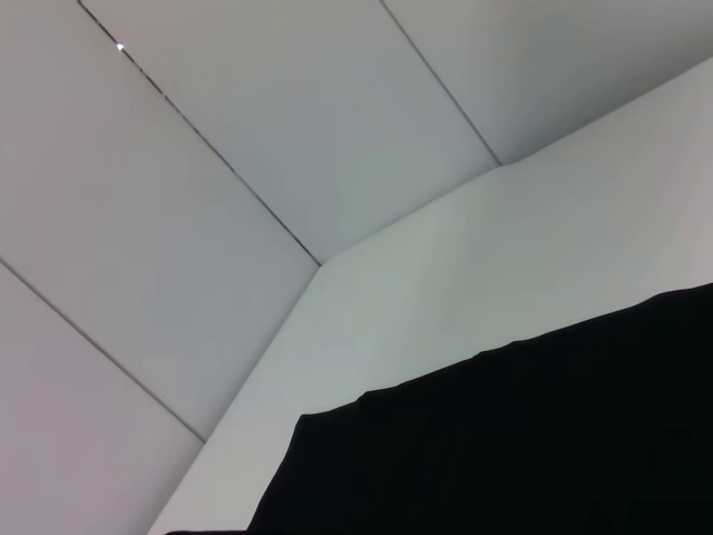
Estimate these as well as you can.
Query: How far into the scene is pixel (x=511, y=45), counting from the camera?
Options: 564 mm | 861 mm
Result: 861 mm
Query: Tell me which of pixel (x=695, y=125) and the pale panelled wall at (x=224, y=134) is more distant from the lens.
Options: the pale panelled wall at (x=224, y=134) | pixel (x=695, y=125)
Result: the pale panelled wall at (x=224, y=134)
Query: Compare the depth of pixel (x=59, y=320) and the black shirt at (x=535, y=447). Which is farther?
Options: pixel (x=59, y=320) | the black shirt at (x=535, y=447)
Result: pixel (x=59, y=320)
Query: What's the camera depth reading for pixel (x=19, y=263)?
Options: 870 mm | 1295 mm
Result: 870 mm
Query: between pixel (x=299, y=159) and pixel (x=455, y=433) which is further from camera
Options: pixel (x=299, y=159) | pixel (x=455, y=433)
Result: pixel (x=299, y=159)
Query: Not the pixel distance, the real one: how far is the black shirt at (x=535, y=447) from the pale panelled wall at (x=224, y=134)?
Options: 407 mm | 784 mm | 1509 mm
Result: 784 mm
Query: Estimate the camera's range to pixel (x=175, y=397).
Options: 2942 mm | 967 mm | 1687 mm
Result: 967 mm
